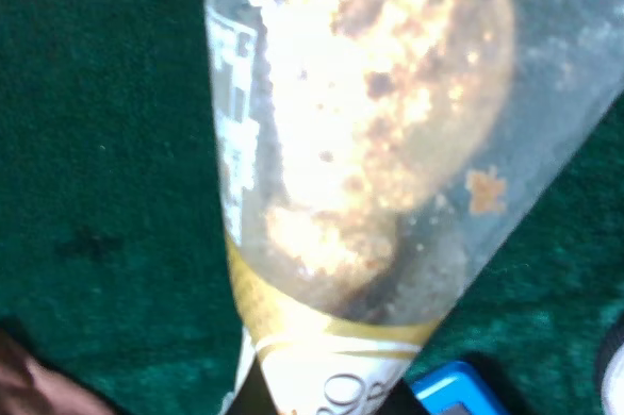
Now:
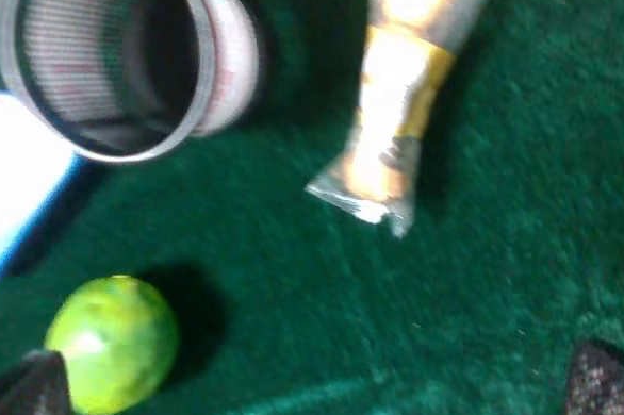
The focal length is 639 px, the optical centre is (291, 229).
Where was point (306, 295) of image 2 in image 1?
out of view
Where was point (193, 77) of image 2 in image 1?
out of view
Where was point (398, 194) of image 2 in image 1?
out of view
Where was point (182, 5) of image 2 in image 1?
out of view
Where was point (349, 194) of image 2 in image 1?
out of view
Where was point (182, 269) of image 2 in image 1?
out of view
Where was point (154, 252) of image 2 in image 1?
out of view
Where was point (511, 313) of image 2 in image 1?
out of view
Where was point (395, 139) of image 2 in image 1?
out of view
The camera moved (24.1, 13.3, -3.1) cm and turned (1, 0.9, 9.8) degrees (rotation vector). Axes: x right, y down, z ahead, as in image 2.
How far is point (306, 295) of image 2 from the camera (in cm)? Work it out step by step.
Match in image 1: out of view, so can't triangulate
Depth ≈ 35.9 cm
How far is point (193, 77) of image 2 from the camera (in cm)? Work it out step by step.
Match in image 1: out of view, so can't triangulate
Depth ≈ 33.3 cm
